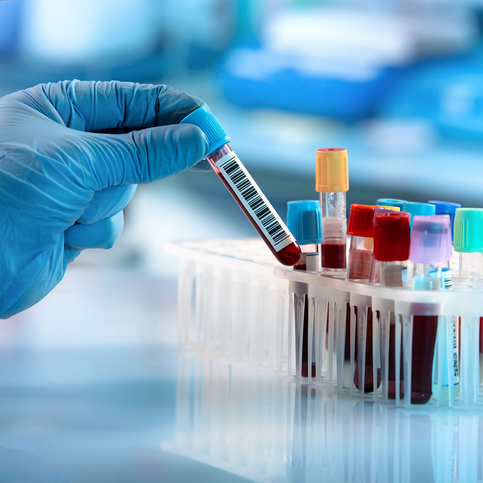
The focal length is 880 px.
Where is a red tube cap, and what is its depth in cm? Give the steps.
Pixel: (392, 236)
Endpoints: (391, 261), (392, 211)
Size in pixels = sqrt((392 - 391)**2 + (261 - 211)**2) = 50 px
True size ~ 2.0 cm
Distance from the camera = focal length * true size / size in pixels = 880 * 2.0 / 50 = 35.2 cm
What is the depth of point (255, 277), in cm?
42.2
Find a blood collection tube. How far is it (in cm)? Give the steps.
Pixel: (355, 272)
Endpoints: (360, 204), (364, 391)
Size in pixels = sqrt((364 - 360)**2 + (391 - 204)**2) = 187 px
True size ~ 8.0 cm
Distance from the camera = focal length * true size / size in pixels = 880 * 8.0 / 187 = 37.6 cm
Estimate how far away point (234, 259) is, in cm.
42.5
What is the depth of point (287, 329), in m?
0.412
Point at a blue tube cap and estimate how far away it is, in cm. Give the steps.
Pixel: (208, 127)
Endpoints: (193, 111), (223, 144)
Size in pixels = sqrt((223 - 193)**2 + (144 - 111)**2) = 45 px
True size ~ 1.9 cm
Distance from the camera = focal length * true size / size in pixels = 880 * 1.9 / 45 = 37.2 cm
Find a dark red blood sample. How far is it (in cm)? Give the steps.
Pixel: (417, 359)
Endpoints: (411, 402), (423, 315)
Size in pixels = sqrt((423 - 411)**2 + (402 - 315)**2) = 88 px
True size ~ 3.6 cm
Distance from the camera = focal length * true size / size in pixels = 880 * 3.6 / 88 = 36.0 cm
